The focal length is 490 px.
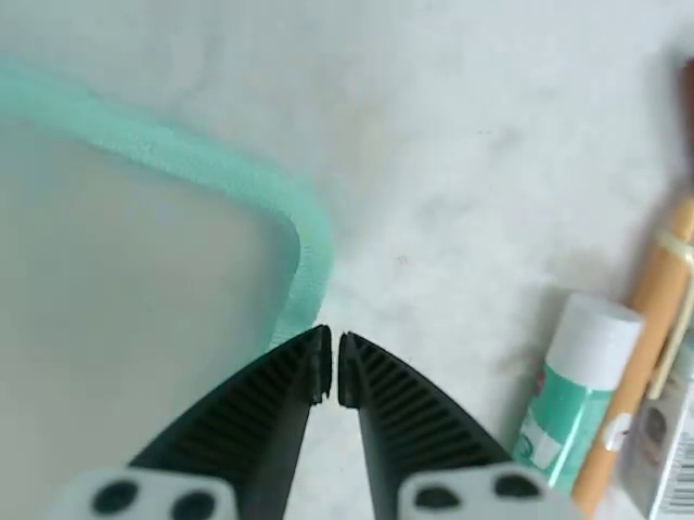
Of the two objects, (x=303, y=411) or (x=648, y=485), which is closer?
(x=303, y=411)

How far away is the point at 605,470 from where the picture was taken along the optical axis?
0.509 feet

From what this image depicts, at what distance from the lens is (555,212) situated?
0.139 meters

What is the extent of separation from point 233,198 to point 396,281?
5.3cm

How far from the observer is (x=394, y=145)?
0.134m

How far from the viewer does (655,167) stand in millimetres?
135

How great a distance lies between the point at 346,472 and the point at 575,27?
0.494 ft

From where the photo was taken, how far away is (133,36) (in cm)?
12.7

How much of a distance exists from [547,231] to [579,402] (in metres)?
0.051

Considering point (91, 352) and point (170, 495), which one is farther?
point (91, 352)

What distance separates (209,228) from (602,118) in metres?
0.112

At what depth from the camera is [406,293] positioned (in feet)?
0.483

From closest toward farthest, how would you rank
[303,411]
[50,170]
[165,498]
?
1. [165,498]
2. [303,411]
3. [50,170]

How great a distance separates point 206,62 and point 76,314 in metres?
0.086

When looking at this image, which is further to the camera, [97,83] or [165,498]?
[97,83]

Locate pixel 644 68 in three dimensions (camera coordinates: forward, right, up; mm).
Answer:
(127, 74, 50)

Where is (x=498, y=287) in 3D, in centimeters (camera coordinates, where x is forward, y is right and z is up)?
(14.6, 4.2, -0.8)

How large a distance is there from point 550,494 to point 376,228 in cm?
8.4

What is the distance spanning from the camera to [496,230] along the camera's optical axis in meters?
0.141

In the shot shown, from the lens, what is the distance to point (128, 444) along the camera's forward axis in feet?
0.542

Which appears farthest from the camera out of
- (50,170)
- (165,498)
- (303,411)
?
(50,170)

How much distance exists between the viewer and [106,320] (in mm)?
151

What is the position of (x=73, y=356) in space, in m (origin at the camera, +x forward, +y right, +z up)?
(0.155, -0.090, -0.031)
